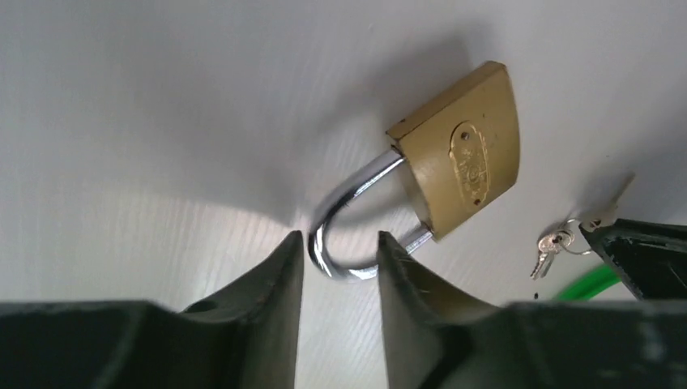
Please identify which of the key seen at column 556, row 239 and the padlock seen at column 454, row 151 is closest to the gripper fingertips. -> the padlock
